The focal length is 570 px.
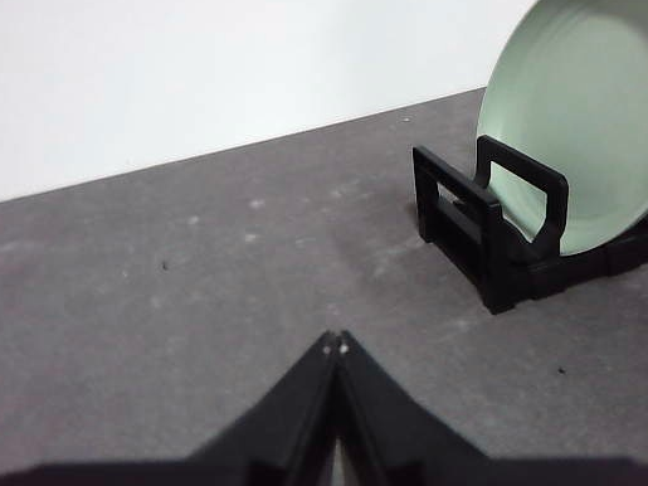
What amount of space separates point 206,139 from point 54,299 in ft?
1.048

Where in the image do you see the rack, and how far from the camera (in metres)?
[496,227], 0.337 metres

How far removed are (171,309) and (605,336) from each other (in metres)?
0.293

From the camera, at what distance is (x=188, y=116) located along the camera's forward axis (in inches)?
27.88

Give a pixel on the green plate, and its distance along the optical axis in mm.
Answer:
[595,83], 388 mm

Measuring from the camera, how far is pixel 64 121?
67.6 centimetres

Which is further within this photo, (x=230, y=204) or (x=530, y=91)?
(x=230, y=204)

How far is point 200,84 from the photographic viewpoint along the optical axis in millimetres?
696

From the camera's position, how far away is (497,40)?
2.508 ft

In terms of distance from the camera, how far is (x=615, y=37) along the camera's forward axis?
0.377m

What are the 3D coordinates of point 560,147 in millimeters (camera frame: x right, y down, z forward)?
(171, -69, 410)

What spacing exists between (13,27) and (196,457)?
2.238 ft

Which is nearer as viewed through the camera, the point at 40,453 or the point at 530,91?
the point at 40,453

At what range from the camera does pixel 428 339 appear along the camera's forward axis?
35.2cm

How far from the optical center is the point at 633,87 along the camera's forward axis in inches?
14.21

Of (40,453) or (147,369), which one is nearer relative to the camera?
(40,453)

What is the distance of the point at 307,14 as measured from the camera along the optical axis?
0.691 metres

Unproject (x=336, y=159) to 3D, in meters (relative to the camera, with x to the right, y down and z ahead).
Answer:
(0.014, -0.094, 0.641)

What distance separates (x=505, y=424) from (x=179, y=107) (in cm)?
55.6
